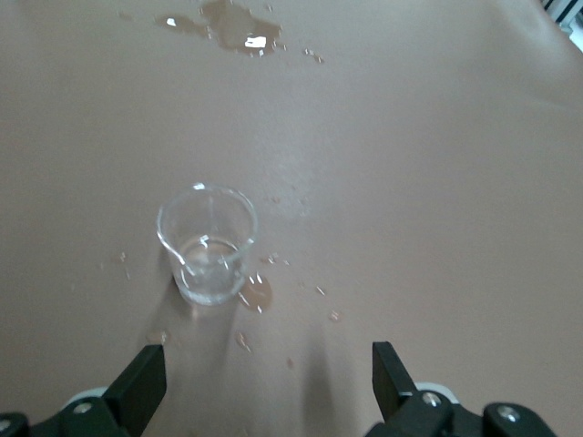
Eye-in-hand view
Q: fingertip offset to the cup in gripper frame? 0.049 meters to the left, 0.046 meters up and 0.091 meters forward to get there.
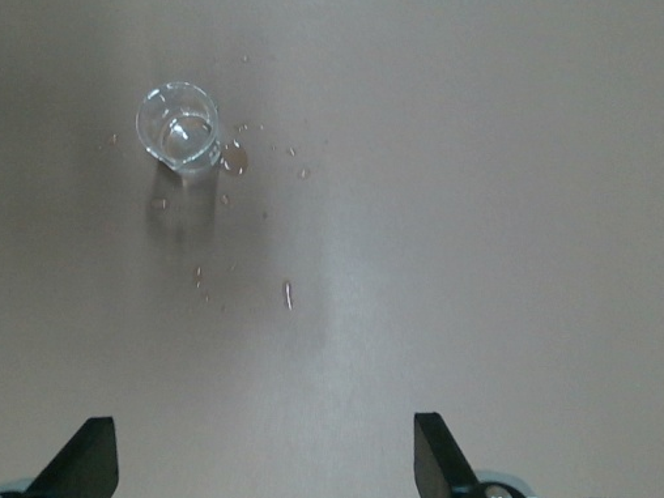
Q: fingertip offset to the cup in gripper frame? 0.079 meters to the left, 0.118 meters up and 0.226 meters forward to get there.
